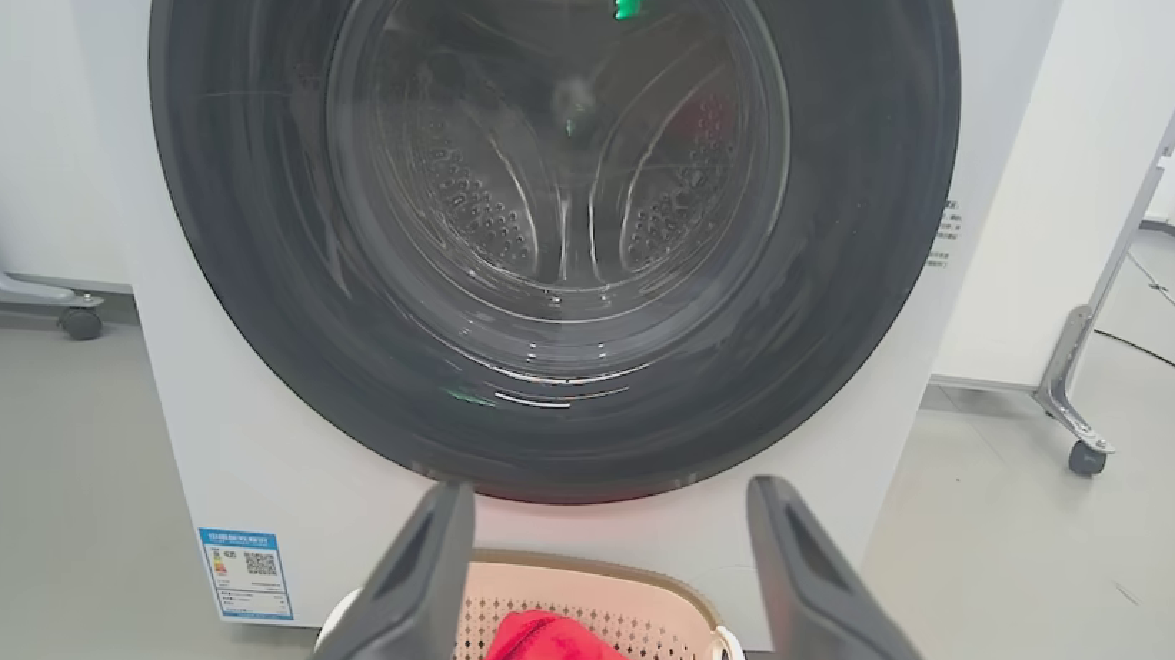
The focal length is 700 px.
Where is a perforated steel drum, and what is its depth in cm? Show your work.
Location: (556, 189)
Edges: (353, 208), (773, 48)
Apparent span = √((773 - 353)² + (208 - 48)²) = 449 px
Physical span ≈ 28.5 cm
Depth = focal length · physical span / apparent span = 700 · 28.5 / 449 = 44.4 cm
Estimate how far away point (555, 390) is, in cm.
49.7
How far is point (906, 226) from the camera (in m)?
0.423
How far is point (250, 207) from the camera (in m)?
0.437
